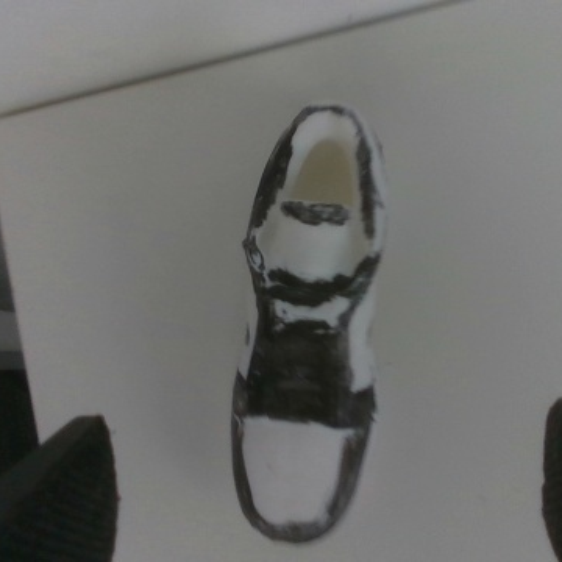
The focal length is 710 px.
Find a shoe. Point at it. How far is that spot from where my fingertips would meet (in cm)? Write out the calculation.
Where the fingertips would meet: pixel (334, 465), depth ~ 11.9 cm
Shoe: pixel (306, 313), depth ~ 25.1 cm
Ahead = object depth - fingertip depth = 25.1 - 11.9 = 13.2 cm
Right of the fingertips ~ -0.5 cm
Down from the fingertips ~ -2.0 cm
Straight-line distance = sqrt(ahead**2 + right**2 + down**2) = sqrt(13.2**2 + (-0.5)**2 + (-2.0)**2) = 13.4 cm
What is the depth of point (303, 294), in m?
0.248
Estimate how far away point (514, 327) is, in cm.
30.1
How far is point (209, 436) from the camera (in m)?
0.307
